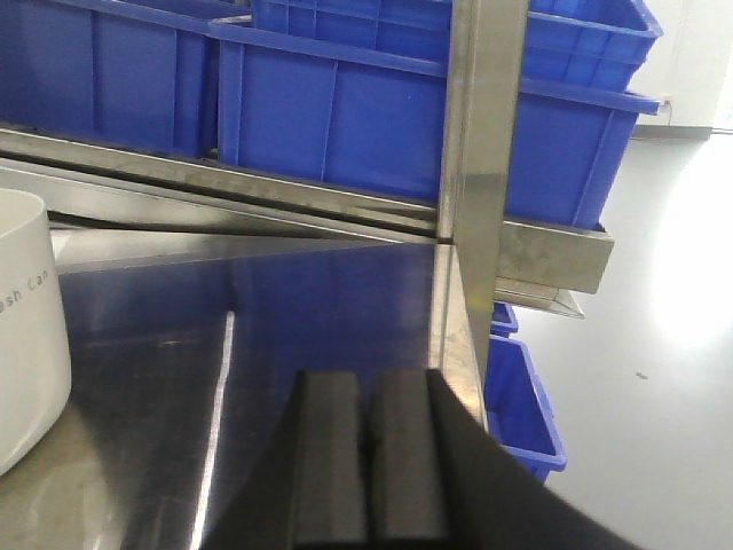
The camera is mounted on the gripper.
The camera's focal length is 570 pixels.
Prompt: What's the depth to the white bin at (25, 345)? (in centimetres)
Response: 27

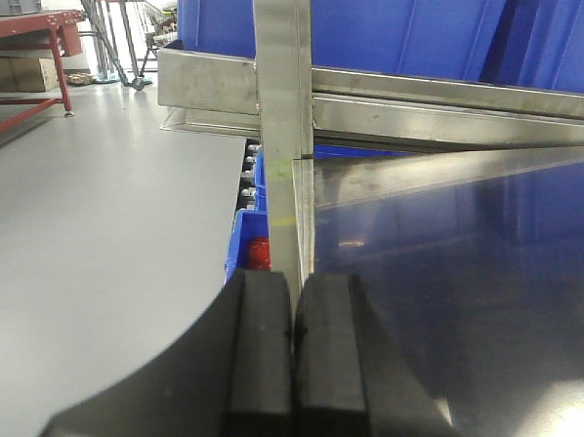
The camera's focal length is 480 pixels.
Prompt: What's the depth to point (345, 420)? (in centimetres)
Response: 7

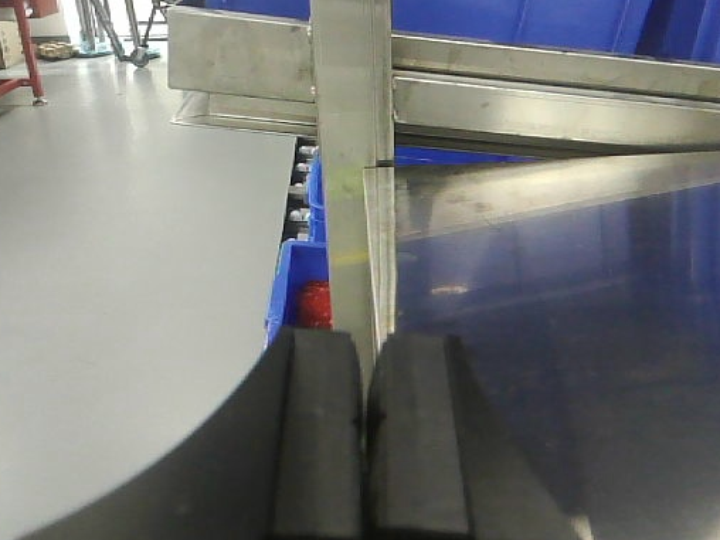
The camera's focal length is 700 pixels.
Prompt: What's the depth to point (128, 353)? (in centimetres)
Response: 133

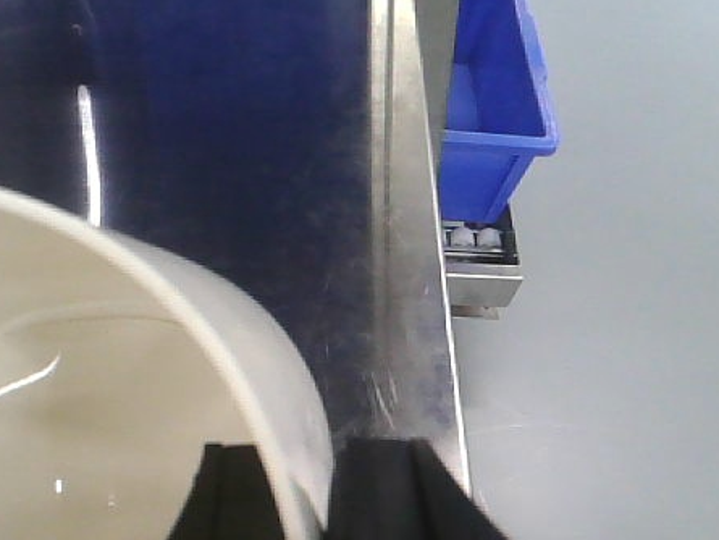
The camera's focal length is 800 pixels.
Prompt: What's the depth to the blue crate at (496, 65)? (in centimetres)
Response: 122

